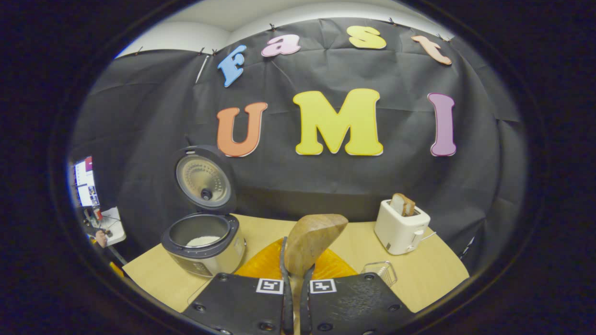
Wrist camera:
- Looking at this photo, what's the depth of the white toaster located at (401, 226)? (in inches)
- I'd say 14.7 in.
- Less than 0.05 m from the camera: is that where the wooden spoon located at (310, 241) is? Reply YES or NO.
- NO.
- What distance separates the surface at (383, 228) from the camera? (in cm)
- It's 48.9 cm away.
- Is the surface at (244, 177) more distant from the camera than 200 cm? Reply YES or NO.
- NO.
